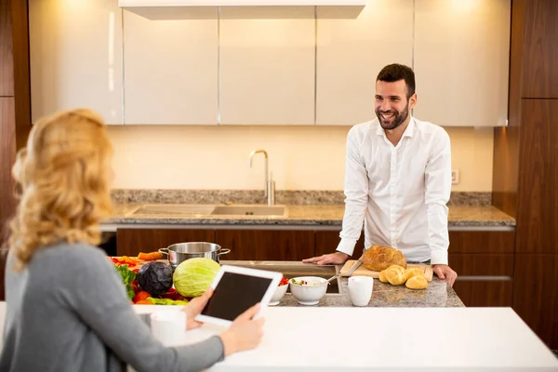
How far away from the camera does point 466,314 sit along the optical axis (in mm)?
1925

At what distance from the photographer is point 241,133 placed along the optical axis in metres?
4.48

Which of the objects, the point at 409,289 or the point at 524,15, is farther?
the point at 524,15

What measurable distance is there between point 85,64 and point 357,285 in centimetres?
265

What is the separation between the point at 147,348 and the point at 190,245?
115cm

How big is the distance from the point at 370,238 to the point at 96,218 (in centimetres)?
210

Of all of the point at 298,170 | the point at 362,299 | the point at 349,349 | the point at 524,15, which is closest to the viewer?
the point at 349,349

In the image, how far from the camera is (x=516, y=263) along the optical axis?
390cm

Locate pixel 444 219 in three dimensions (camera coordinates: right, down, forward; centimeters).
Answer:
(72, 14, 295)

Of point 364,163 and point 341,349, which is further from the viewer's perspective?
point 364,163

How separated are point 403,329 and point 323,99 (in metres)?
2.47

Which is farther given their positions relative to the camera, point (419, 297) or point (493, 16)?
point (493, 16)

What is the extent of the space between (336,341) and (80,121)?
824 mm

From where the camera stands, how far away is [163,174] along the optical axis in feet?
14.8

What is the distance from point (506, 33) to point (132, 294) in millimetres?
2882

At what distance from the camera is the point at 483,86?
4027mm

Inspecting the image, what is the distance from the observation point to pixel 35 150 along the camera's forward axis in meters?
1.30

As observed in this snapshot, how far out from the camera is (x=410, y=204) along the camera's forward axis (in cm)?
312

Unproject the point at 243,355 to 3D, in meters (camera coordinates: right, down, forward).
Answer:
(-0.08, 0.40, 1.58)

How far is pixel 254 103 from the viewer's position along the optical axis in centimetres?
409

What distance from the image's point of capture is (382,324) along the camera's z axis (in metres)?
1.83

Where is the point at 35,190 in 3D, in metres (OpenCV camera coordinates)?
(-0.46, 0.01, 1.29)

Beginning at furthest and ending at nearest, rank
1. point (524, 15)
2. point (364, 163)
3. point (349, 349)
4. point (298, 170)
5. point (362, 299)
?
point (298, 170) → point (524, 15) → point (364, 163) → point (362, 299) → point (349, 349)
